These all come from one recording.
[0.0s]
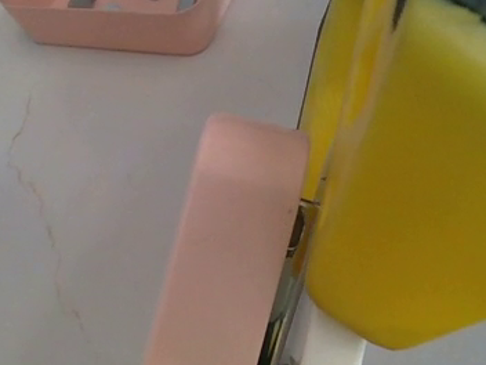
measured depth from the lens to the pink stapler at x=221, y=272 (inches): 2.8
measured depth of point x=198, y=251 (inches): 2.8
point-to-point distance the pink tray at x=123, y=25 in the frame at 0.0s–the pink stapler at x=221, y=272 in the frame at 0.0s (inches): 14.3
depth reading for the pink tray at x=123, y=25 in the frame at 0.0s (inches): 15.8
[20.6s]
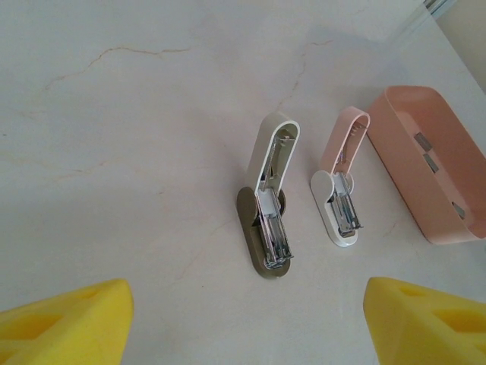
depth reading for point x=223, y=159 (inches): 9.4
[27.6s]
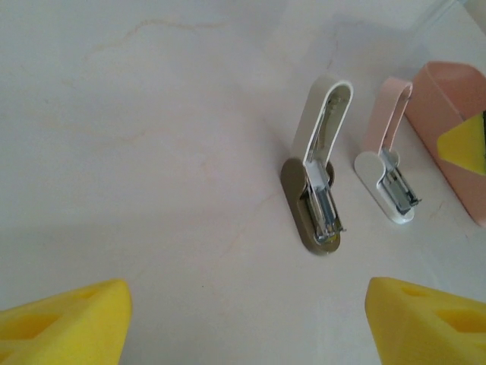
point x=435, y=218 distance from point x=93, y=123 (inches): 11.2
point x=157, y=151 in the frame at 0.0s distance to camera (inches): 14.3
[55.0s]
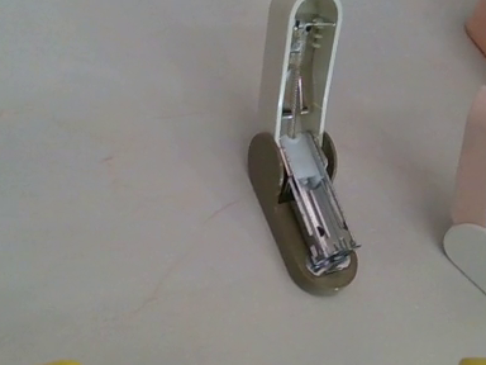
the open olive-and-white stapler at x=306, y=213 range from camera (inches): 7.2
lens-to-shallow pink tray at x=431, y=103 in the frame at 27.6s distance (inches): 11.7
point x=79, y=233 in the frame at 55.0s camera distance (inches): 6.8
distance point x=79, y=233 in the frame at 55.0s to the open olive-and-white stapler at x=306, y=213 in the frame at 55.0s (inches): 3.2
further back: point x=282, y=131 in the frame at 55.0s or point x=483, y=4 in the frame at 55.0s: point x=483, y=4 in the frame at 55.0s
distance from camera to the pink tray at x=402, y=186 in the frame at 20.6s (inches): 12.5
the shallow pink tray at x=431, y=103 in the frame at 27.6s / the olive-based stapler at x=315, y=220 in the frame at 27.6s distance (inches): 8.1
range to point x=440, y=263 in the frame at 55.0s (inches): 8.4
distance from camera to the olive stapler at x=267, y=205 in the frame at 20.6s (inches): 8.4
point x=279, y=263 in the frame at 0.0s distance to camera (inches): 2.8
